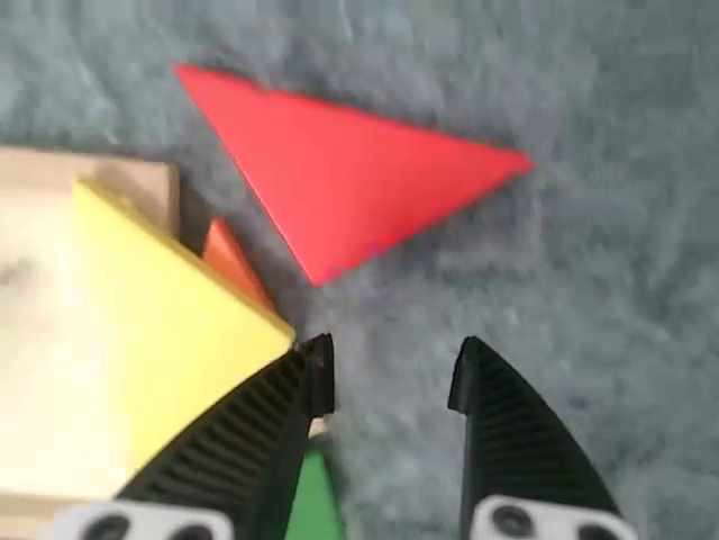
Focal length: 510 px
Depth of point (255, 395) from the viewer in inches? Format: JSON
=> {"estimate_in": 4.0}
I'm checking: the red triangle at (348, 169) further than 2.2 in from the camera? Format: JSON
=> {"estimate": true}
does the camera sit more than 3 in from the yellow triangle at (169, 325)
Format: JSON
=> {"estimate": true}
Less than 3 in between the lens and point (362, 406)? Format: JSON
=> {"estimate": false}
